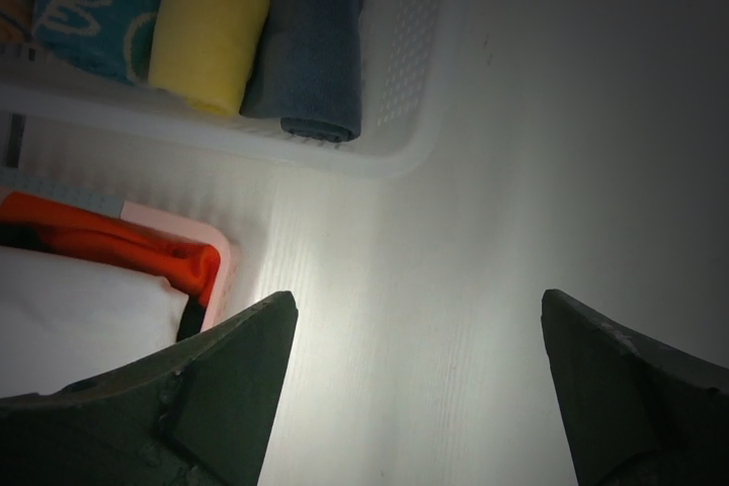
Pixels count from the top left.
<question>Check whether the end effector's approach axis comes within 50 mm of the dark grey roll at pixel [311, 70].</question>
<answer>no</answer>
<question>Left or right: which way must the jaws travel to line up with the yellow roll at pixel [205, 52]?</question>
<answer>Left for the yellow roll at pixel [205, 52].</answer>
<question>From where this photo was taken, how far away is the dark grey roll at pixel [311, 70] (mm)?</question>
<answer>Estimated at 280 mm.</answer>
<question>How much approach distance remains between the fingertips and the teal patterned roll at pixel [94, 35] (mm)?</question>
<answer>It's 182 mm.</answer>
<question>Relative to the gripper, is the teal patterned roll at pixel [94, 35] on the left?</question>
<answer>yes</answer>
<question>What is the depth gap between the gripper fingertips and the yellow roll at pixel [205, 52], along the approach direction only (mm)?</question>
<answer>187 mm more.</answer>
